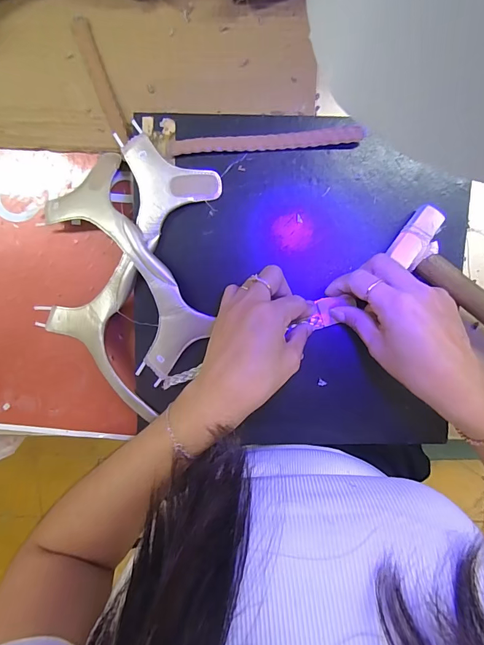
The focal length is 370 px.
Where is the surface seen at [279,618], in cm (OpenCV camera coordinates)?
(1.8, 14.3, 17.9)

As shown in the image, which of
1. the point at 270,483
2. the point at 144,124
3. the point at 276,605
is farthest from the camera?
the point at 144,124

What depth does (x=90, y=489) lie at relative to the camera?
0.991 ft

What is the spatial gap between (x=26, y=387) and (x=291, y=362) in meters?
0.29

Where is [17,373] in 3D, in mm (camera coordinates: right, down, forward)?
(-237, 53, 391)

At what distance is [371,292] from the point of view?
0.28m

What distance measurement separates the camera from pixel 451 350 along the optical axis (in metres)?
0.27

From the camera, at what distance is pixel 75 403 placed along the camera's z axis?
398 mm

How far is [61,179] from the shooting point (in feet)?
1.20

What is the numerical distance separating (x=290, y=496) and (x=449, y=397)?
0.13 m

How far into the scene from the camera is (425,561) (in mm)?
196

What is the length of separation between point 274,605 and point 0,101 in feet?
1.53

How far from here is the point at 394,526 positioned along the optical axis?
21.5 centimetres

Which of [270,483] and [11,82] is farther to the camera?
[11,82]

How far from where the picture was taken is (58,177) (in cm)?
36.5

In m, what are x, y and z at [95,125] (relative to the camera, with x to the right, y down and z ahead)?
(-0.140, -0.189, 0.355)

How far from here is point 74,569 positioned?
0.903ft

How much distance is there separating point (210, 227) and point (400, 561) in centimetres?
28.2

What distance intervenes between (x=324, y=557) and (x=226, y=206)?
0.28 metres

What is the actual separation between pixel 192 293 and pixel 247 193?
0.340ft

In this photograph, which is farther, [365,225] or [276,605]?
[365,225]

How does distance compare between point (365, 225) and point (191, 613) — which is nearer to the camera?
point (191, 613)

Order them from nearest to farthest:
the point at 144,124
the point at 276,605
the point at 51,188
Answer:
the point at 276,605 < the point at 144,124 < the point at 51,188
